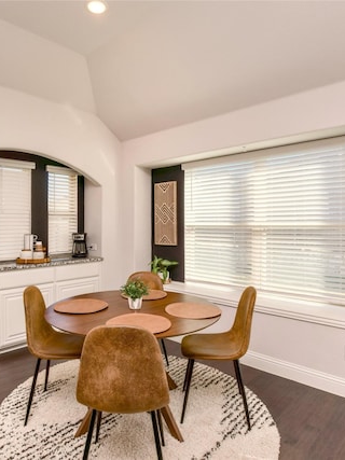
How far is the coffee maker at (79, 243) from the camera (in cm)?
448.8
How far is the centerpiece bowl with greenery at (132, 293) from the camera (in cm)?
237.7
